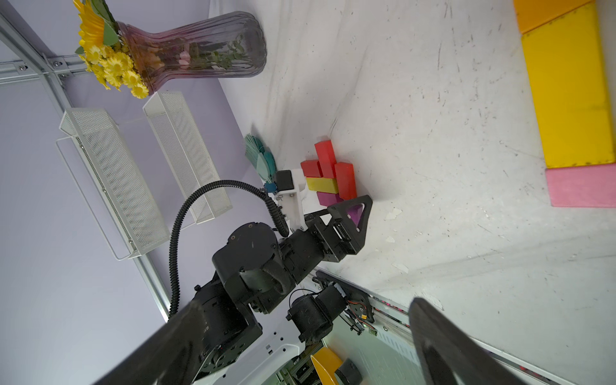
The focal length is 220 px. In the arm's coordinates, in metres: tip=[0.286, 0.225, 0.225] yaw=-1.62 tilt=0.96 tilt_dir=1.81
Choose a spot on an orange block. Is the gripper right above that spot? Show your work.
Orange block: at (535, 12)
Where the gripper would land: (500, 153)
Error right in the image ~ -0.022 m (measured parallel to the ground, though from here the point appears right of the landing spot)
Error up in the image ~ 0.092 m
Image right, in the arm's axes = (cos(yaw), sin(yaw)) = (cos(-1.62), sin(-1.62)) = (-0.049, -0.999)
Image up, in the arm's axes = (-sin(yaw), cos(yaw)) = (0.999, -0.049)
Move = error right * image right + error up * image up = -0.022 * (-0.049, -0.999) + 0.092 * (0.999, -0.049) = (0.093, 0.017) m
New position = tip + move = (0.286, 0.225) + (0.093, 0.017) = (0.379, 0.242) m
Distance to move = sqrt(0.093**2 + 0.017**2) = 0.095 m
Lined up (within 0.02 m)? 0.095 >= 0.02, so no
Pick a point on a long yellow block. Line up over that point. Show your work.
Long yellow block: at (323, 185)
Where the gripper would land: (500, 153)
Error right in the image ~ -0.204 m
Error up in the image ~ -0.159 m
Image right, in the arm's axes = (cos(yaw), sin(yaw)) = (cos(-1.62), sin(-1.62)) = (-0.049, -0.999)
Image up, in the arm's axes = (-sin(yaw), cos(yaw)) = (0.999, -0.049)
Move = error right * image right + error up * image up = -0.204 * (-0.049, -0.999) + (-0.159) * (0.999, -0.049) = (-0.149, 0.212) m
New position = tip + move = (0.286, 0.225) + (-0.149, 0.212) = (0.137, 0.437) m
Distance to move = sqrt((-0.149)**2 + 0.212**2) = 0.259 m
Lined up to begin with (within 0.02 m)? 0.259 >= 0.02, so no
